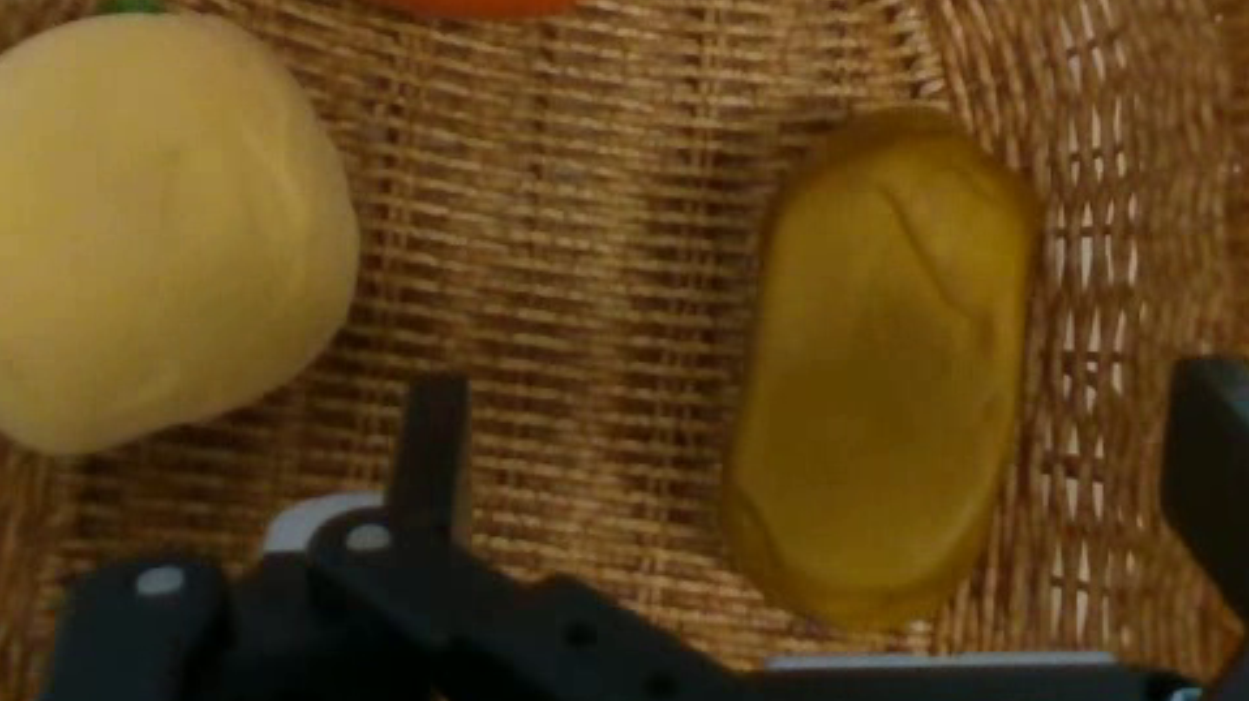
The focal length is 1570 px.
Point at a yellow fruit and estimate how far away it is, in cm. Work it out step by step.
Location: (116, 225)
Endpoints: (15, 48), (216, 416)
Size in pixels = sqrt((216 - 15)**2 + (416 - 48)**2) = 419 px
Physical size ~ 6.9 cm
Depth = focal length * physical size / size in pixels = 1570 * 6.9 / 419 = 25.9 cm
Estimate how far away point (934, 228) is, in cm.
26.0
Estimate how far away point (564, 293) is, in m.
0.314
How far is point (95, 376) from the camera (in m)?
0.254
